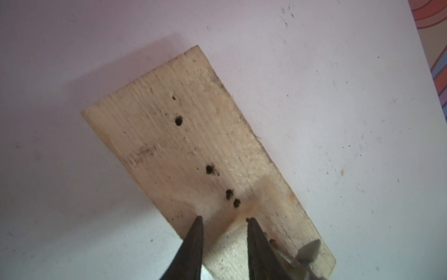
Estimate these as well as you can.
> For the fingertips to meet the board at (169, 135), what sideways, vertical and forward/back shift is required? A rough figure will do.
left 3 cm / up 4 cm / forward 3 cm
